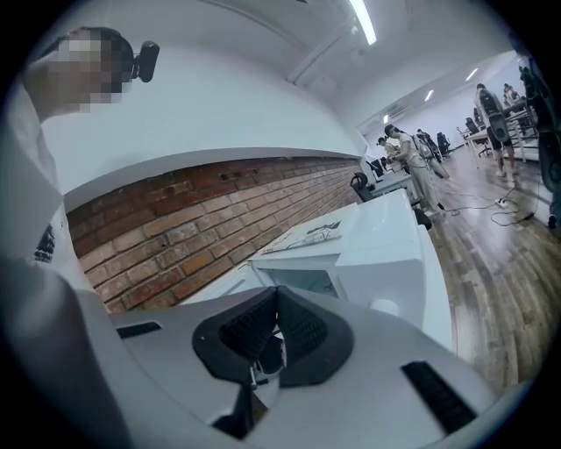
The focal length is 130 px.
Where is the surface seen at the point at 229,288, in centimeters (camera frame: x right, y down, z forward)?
(-15.7, 19.8, 36.0)

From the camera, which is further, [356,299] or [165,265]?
[165,265]

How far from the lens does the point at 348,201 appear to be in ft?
4.628

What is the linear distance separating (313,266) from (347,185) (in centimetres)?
163.6

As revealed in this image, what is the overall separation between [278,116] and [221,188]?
69.0 centimetres

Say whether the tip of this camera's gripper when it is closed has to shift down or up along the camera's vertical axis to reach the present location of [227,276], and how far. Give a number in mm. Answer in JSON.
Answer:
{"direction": "down", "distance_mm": 109}

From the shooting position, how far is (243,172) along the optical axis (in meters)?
0.655

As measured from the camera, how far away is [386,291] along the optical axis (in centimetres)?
11.1

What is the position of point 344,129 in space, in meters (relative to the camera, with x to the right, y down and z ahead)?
(1.401, -2.079, 2.430)

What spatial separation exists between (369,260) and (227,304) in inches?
5.34

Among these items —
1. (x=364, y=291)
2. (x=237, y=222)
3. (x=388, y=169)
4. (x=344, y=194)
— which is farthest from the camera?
(x=388, y=169)

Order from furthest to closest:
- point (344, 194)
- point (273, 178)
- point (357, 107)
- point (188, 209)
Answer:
point (357, 107), point (344, 194), point (273, 178), point (188, 209)

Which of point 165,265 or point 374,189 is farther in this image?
point 374,189

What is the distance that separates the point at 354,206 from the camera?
12.54 inches

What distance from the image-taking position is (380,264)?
0.108 meters

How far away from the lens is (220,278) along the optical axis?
0.370 meters

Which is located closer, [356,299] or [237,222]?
[356,299]

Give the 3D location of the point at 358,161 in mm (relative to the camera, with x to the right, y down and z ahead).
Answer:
(1668, -1338, 2525)

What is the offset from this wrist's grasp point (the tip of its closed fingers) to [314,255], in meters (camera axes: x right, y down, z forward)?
(0.061, 0.001, 0.107)

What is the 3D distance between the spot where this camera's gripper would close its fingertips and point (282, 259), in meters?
0.181

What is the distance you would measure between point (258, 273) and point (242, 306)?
37.5 cm

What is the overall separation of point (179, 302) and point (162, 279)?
0.097 m

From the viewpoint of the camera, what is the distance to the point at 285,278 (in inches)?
19.36

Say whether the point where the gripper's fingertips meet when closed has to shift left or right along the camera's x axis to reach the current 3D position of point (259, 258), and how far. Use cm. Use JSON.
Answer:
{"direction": "left", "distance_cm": 5.7}

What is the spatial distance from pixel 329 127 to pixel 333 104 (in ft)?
5.521

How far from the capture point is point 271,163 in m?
0.804

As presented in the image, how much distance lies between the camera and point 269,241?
2.085ft
